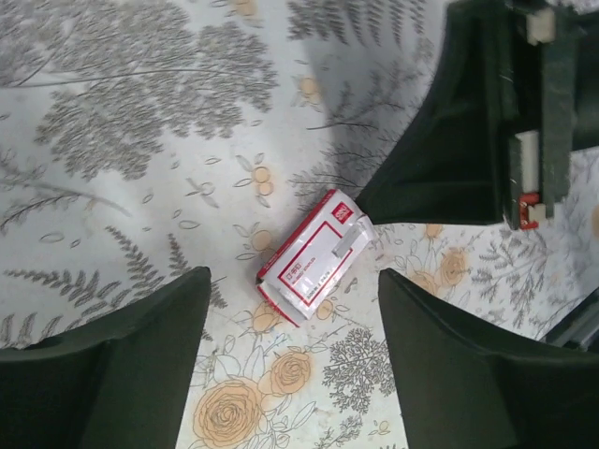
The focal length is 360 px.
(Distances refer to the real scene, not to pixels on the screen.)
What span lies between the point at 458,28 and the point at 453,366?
130mm

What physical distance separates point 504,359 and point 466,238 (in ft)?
0.797

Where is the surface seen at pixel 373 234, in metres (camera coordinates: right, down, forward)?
(0.043, 0.003, 0.216)

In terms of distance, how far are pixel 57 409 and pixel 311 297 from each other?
151 millimetres

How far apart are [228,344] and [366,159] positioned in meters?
0.140

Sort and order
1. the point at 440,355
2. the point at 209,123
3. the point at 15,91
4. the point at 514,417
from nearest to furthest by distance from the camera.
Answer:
the point at 514,417
the point at 440,355
the point at 15,91
the point at 209,123

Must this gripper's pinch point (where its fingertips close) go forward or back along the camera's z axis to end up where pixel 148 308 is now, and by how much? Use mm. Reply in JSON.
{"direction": "back", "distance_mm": 50}

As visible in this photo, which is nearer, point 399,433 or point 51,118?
point 51,118

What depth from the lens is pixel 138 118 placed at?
0.173m

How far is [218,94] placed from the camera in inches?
7.48

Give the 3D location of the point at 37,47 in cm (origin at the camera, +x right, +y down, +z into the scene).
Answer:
(-11.3, -7.8, 15.4)

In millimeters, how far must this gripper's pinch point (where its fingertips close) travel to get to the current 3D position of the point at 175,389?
60

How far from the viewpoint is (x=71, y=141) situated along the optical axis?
0.161m

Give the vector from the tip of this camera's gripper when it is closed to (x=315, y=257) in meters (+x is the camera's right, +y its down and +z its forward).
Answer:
(0.012, -0.003, 0.053)

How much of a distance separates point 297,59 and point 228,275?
0.424 feet

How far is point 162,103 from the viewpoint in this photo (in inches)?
7.01

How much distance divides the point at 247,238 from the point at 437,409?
136 mm

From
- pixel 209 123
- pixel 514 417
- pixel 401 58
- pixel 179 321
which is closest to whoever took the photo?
pixel 514 417

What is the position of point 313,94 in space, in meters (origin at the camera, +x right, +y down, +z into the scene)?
(0.007, -0.080, 0.215)

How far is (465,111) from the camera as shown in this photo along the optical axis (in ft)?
0.528

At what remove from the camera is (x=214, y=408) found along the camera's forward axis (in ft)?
0.650

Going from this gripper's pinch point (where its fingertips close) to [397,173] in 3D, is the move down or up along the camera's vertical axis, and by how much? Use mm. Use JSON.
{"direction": "up", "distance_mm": 48}

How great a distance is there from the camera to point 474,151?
17.1cm

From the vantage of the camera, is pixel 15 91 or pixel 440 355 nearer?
pixel 440 355

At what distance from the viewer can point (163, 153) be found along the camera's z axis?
179 mm

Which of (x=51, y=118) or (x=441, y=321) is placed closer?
(x=441, y=321)

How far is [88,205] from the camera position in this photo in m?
0.166
